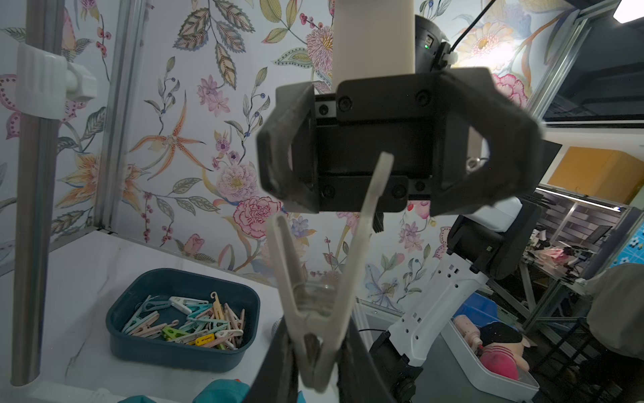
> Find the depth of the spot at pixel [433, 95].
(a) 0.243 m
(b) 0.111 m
b
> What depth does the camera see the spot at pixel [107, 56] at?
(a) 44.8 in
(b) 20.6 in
b
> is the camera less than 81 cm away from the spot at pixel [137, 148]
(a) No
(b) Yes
b
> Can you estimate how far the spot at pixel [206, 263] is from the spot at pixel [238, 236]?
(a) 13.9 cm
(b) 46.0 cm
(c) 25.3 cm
a
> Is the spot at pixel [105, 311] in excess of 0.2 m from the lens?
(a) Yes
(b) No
a
